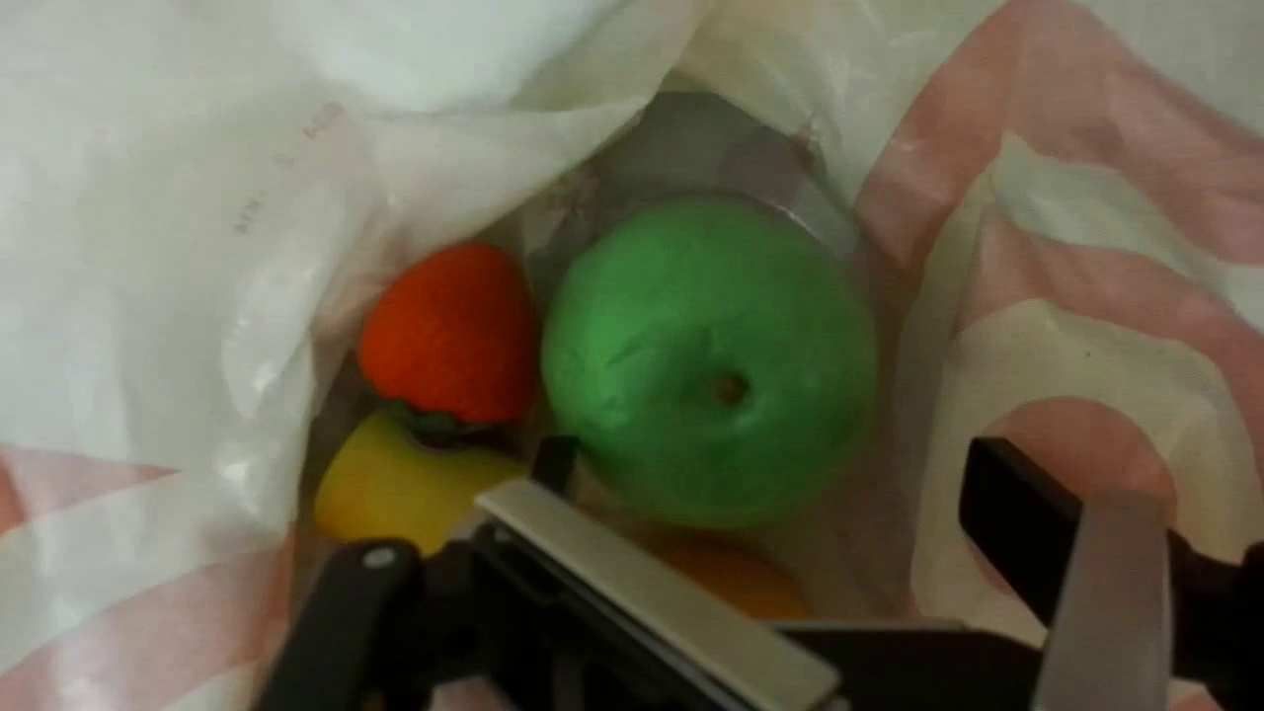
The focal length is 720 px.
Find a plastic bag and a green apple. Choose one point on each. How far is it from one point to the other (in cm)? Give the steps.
Plastic bag: pixel (1060, 270), depth ≈ 16.9 cm
Green apple: pixel (708, 358), depth ≈ 15.2 cm
Difference across the image ≈ 8.6 cm
Depth difference = 16.9 - 15.2 = 1.7 cm
Total distance = √(difference across the image² + depth difference²) = √(8.6² + 1.7²) = 8.8 cm
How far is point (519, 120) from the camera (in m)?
0.18
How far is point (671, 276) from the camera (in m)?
0.15
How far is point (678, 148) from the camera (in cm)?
19.7
